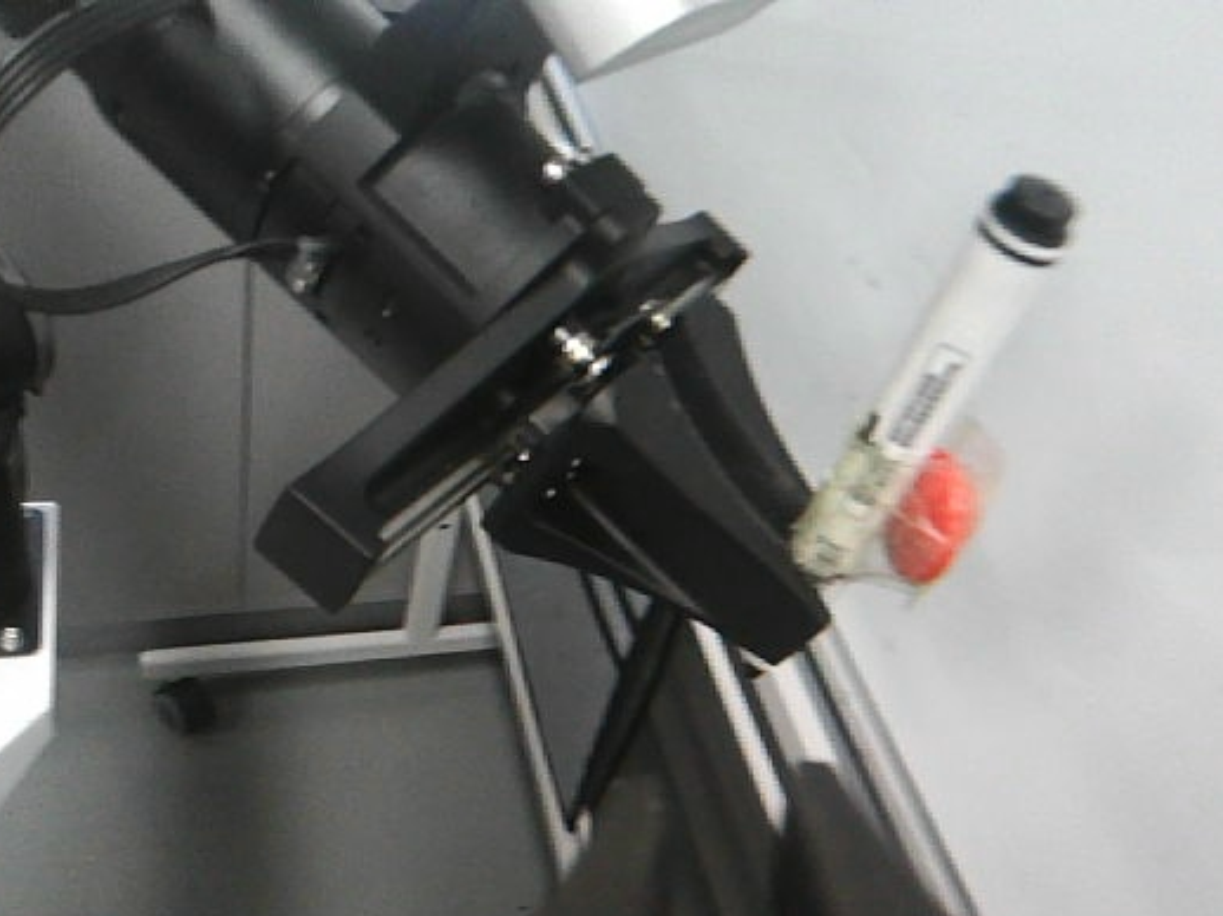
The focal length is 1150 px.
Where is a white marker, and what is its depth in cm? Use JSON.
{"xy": [1018, 241], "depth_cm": 19.1}
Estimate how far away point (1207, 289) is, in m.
0.303
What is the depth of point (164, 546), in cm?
113.0
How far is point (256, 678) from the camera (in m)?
1.323
